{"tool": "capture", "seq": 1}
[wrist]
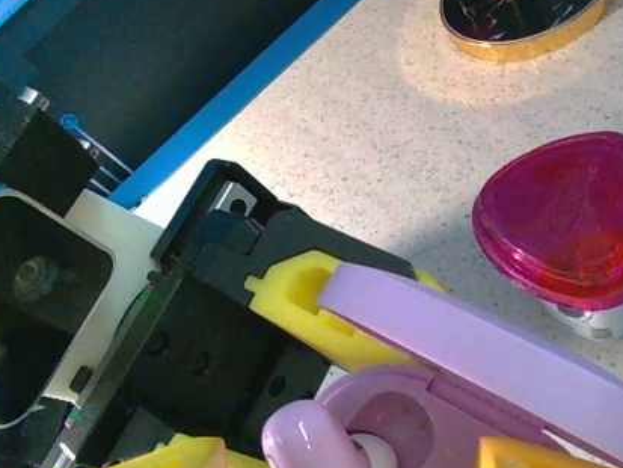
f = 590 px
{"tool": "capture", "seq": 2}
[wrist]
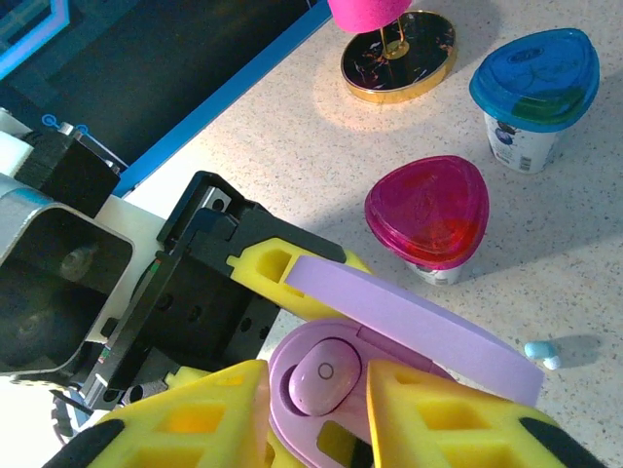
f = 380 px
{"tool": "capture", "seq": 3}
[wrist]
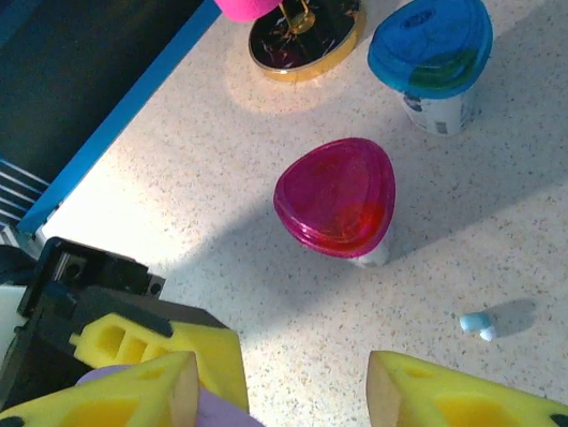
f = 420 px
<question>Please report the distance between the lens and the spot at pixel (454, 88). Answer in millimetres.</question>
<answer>325mm or so.</answer>
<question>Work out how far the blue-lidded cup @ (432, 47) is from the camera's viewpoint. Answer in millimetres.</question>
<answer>Approximately 339mm.</answer>
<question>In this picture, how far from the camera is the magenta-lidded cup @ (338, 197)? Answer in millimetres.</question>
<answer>Roughly 317mm from the viewpoint.</answer>
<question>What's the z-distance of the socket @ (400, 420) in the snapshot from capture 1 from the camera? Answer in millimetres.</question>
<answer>The depth is 100mm.</answer>
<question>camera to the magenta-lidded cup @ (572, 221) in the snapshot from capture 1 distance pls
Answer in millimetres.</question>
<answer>That's 285mm.</answer>
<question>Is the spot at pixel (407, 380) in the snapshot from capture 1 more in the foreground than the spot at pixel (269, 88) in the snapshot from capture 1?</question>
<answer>Yes.</answer>
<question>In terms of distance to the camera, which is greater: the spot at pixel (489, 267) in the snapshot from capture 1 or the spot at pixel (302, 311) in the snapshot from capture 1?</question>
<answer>The spot at pixel (489, 267) in the snapshot from capture 1 is the more distant one.</answer>
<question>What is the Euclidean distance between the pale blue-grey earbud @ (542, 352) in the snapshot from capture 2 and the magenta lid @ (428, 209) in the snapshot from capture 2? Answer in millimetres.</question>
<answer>Close to 151mm.</answer>
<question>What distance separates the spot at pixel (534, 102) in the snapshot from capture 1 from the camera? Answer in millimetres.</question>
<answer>Close to 466mm.</answer>
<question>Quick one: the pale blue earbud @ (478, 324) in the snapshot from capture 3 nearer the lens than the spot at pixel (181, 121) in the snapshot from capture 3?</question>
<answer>Yes.</answer>
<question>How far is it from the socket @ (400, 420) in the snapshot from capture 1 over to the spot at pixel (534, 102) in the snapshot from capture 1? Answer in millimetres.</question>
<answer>~423mm</answer>
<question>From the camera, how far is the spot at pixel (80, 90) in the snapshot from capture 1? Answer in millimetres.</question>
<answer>Depth: 643mm.</answer>
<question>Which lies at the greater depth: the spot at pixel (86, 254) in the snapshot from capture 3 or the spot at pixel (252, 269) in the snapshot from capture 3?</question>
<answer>I'd go with the spot at pixel (252, 269) in the snapshot from capture 3.</answer>
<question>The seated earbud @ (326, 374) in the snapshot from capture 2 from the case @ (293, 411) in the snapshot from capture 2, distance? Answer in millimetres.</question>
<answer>The distance is about 15mm.</answer>
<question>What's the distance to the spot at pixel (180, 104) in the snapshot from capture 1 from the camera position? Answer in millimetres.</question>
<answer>The spot at pixel (180, 104) in the snapshot from capture 1 sits about 709mm away.</answer>
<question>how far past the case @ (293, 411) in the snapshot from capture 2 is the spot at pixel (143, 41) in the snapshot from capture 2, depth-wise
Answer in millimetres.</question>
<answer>The spot at pixel (143, 41) in the snapshot from capture 2 sits 457mm further back.</answer>
